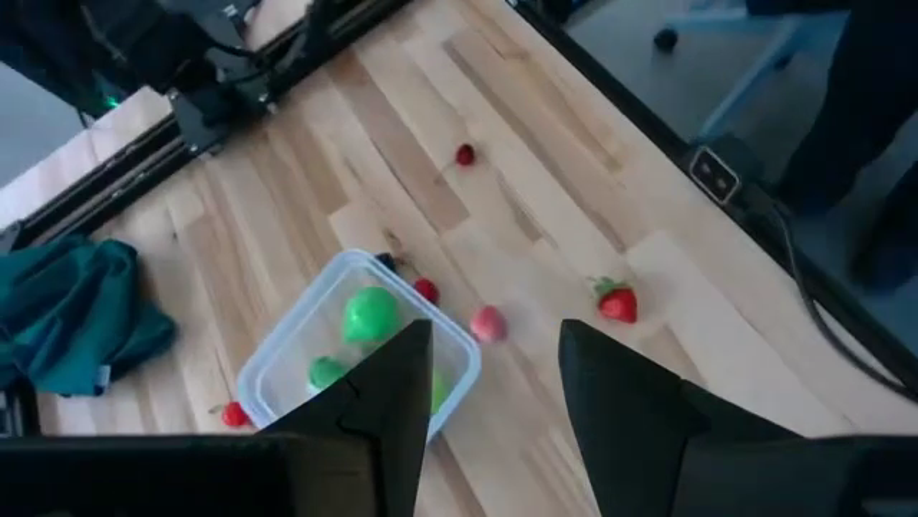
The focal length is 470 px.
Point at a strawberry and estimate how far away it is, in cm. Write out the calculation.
Pixel: (617, 303)
Opposite edges: (596, 295), (637, 305)
Size in pixels = sqrt((637 - 596)**2 + (305 - 295)**2) = 42 px
Real size ~ 3.5 cm
Depth = focal length * real size / size in pixels = 470 * 3.5 / 42 = 39.2 cm
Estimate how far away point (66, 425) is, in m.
0.512
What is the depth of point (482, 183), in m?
0.482
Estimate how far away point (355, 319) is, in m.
0.415
